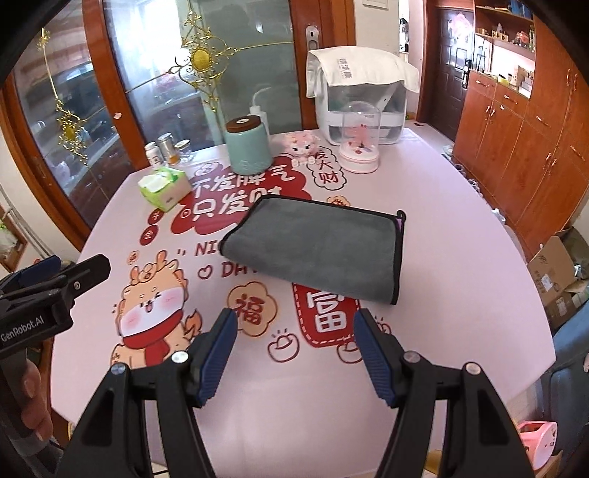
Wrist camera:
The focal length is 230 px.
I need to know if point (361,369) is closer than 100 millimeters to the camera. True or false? false
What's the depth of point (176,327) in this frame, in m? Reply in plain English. Point (176,327) has a depth from the camera of 0.312 meters.
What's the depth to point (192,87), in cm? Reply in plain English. The z-distance from the camera to point (192,87) is 57.7 centimeters.
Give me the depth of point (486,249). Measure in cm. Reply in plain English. The distance between the lens and point (486,249) is 34.6 centimeters.
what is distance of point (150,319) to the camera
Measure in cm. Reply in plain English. The camera is separated from point (150,319) by 32.3 centimeters.
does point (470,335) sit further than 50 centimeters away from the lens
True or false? false
